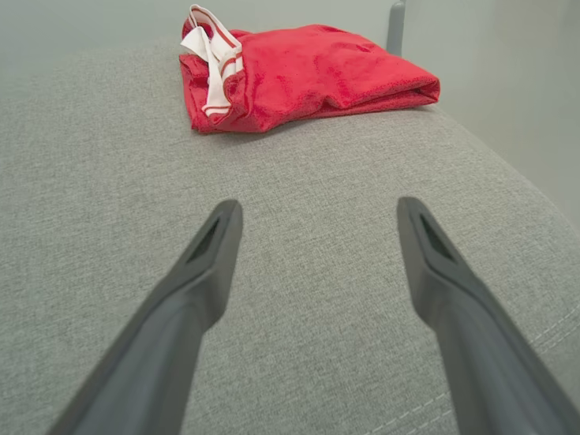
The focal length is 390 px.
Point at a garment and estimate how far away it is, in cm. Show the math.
Position in the image: (268, 79)
Endpoints: (180, 65), (423, 104)
Size in pixels = √((423 - 180)² + (104 - 65)²) = 246 px
True size ≈ 21.2 cm
Distance = focal length · true size / size in pixels = 390 · 21.2 / 246 = 33.6 cm
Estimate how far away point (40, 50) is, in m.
0.711
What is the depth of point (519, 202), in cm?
26.2
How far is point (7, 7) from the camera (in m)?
0.655
